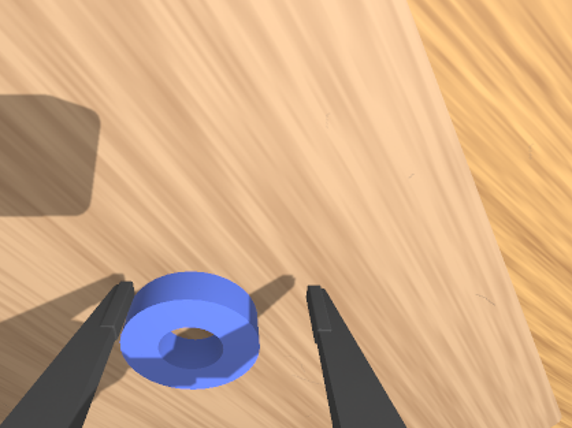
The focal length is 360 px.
Prompt: Does the point at column 550, row 331 sit beyond the 450 mm mark from the camera?
Response: No.

Prompt: How far away does the point at column 121, row 357 sit from the point where this was shot?
Response: Roughly 197 mm.

Prompt: I want to know how far the point at column 434, row 12 is from the camera.
Response: Roughly 130 mm.

